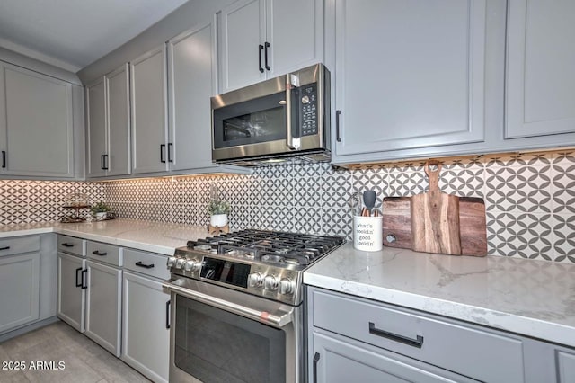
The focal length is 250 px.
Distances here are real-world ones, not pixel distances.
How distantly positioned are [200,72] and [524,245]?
1996mm

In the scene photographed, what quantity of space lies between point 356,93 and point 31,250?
9.30 ft

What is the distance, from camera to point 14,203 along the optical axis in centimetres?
241

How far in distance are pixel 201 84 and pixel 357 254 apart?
1445mm

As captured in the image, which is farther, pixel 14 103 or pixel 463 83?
pixel 14 103

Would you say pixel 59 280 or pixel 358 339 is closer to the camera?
pixel 358 339

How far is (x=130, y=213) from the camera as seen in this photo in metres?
2.74

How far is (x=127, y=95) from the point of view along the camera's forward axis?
2.20m

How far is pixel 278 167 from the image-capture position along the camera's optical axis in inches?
69.1

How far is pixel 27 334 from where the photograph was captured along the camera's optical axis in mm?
2145

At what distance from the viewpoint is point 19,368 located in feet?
5.73

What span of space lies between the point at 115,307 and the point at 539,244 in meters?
2.40

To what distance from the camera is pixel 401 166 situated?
135 centimetres

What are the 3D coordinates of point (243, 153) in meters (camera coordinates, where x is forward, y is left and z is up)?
(1.43, 0.25, 0.22)

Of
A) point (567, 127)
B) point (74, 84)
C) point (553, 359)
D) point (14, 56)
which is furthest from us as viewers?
point (74, 84)

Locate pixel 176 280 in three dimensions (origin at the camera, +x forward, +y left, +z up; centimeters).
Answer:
(131, 57, -46)

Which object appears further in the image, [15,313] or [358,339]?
[15,313]

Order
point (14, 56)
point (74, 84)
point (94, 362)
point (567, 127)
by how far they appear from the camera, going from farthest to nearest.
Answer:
1. point (74, 84)
2. point (14, 56)
3. point (94, 362)
4. point (567, 127)

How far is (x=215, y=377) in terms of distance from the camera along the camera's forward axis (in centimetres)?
117

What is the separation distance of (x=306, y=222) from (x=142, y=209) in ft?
6.21

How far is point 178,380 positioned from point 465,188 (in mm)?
1712

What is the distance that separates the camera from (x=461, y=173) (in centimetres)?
120

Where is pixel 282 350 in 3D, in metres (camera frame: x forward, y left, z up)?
(0.97, 0.02, -0.61)
